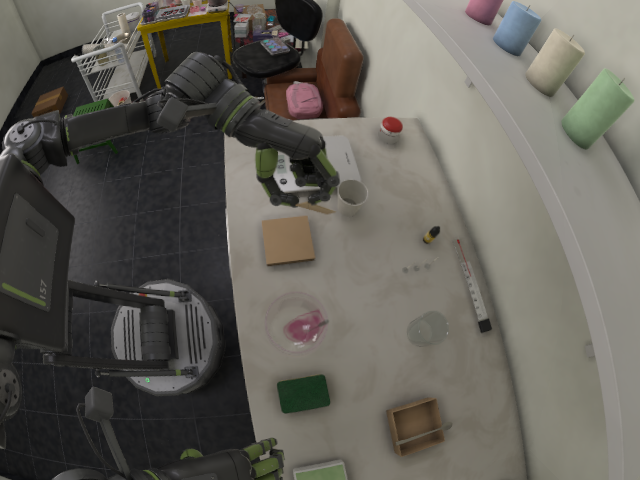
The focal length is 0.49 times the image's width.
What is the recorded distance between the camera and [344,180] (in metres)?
0.765

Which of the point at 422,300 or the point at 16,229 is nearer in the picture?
the point at 16,229

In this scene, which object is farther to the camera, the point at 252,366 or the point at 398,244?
the point at 398,244

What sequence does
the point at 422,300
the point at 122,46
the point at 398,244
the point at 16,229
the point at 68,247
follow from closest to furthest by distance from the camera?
the point at 16,229 → the point at 68,247 → the point at 422,300 → the point at 398,244 → the point at 122,46

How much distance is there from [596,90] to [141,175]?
2.134m

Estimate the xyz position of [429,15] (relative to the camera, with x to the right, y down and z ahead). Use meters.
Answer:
(0.177, -0.362, 0.390)

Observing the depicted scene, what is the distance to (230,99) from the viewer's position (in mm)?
328

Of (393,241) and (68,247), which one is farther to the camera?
(393,241)

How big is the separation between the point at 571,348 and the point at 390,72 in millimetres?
1069

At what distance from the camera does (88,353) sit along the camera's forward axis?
1.275 m

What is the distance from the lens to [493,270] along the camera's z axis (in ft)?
2.243

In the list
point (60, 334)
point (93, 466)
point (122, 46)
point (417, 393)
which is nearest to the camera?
point (60, 334)

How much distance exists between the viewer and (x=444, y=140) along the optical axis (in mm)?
814

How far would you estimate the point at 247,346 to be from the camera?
59.5 cm

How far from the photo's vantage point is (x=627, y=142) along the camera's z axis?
0.292 metres

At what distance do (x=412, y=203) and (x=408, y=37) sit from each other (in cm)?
59.4

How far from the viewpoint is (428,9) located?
40.0 cm

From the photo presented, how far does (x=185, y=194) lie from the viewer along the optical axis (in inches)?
68.11

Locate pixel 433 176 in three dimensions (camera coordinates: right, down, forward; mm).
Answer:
(322, -180, 832)

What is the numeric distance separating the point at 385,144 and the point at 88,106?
207.2 cm

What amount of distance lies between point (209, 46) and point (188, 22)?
0.833 metres

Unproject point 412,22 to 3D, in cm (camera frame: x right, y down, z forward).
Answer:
(30.2, -71.1, 81.5)

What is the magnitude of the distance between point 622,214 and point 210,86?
1.795 ft
